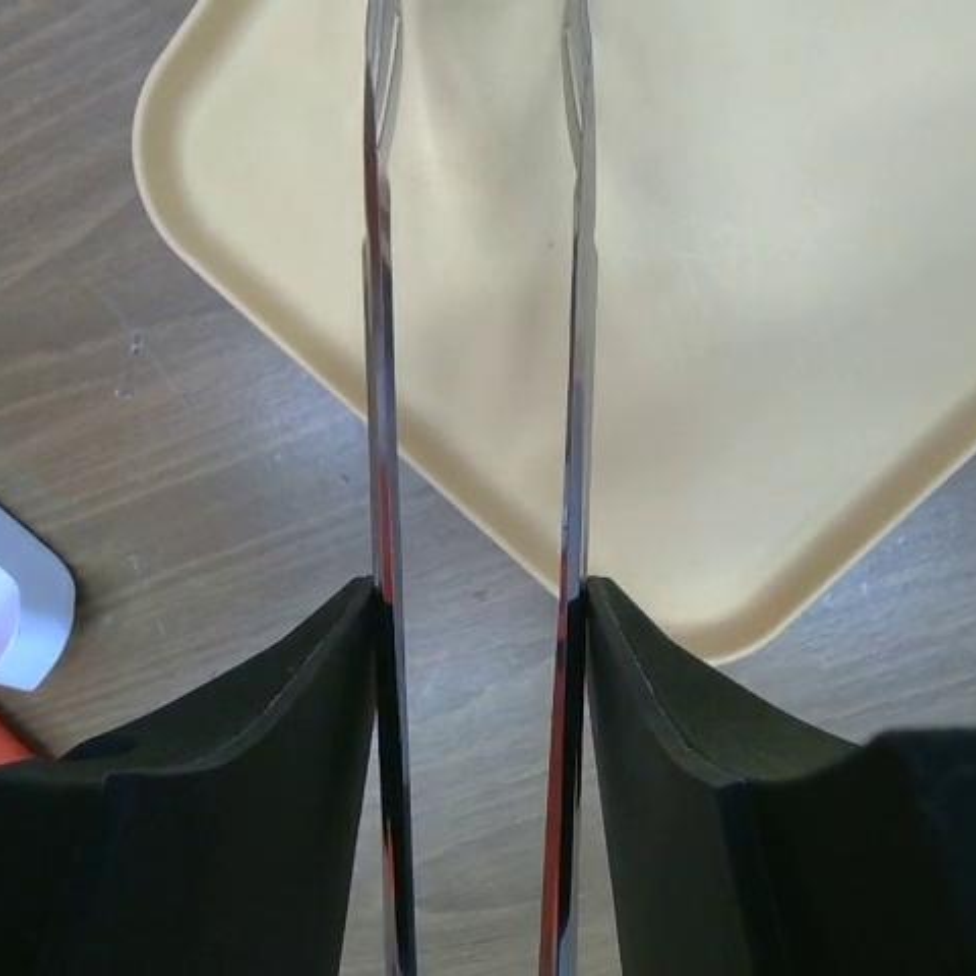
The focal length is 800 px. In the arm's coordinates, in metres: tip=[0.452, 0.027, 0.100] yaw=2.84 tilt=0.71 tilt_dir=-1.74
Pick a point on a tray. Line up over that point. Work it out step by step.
Tray: pixel (881, 208)
Going straight down, the gripper lands at: (524, 514)
Offset right in the image ≈ 0.092 m
Offset up in the image ≈ 0.081 m
Image right, in the arm's axes = (cos(yaw), sin(yaw)) = (cos(2.84), sin(2.84)) = (-0.955, 0.297)
Image up, in the arm's axes = (-sin(yaw), cos(yaw)) = (-0.297, -0.955)
Move = offset right * image right + offset up * image up = 0.092 * (-0.955, 0.297) + 0.081 * (-0.297, -0.955) = (-0.112, -0.050) m
New position = tip + move = (0.452, 0.027) + (-0.112, -0.050) = (0.340, -0.023) m
Length of the move = sqrt((-0.112)^2 + (-0.050)^2) = 0.123 m
Lined up before the move (within 0.02 m)? 0.123 >= 0.02, so no
